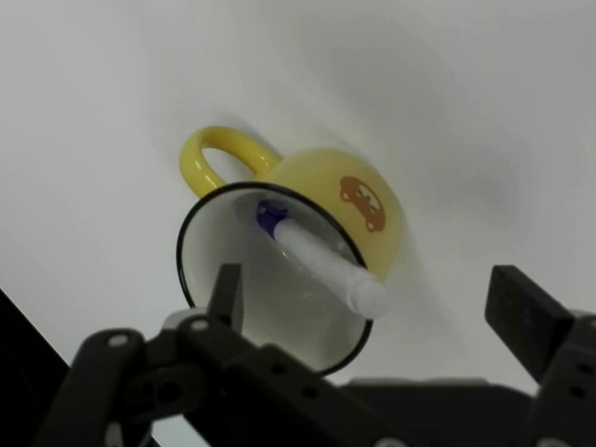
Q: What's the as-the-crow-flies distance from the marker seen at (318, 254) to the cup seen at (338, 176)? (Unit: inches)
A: 2 in
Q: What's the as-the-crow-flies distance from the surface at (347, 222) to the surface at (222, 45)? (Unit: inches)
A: 5 in
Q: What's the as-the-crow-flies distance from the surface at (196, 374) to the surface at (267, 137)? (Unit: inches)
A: 7 in
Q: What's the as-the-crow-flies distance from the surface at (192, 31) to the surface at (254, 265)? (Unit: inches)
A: 6 in
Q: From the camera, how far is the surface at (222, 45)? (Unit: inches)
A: 10 in
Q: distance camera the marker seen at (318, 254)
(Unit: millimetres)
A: 186 mm
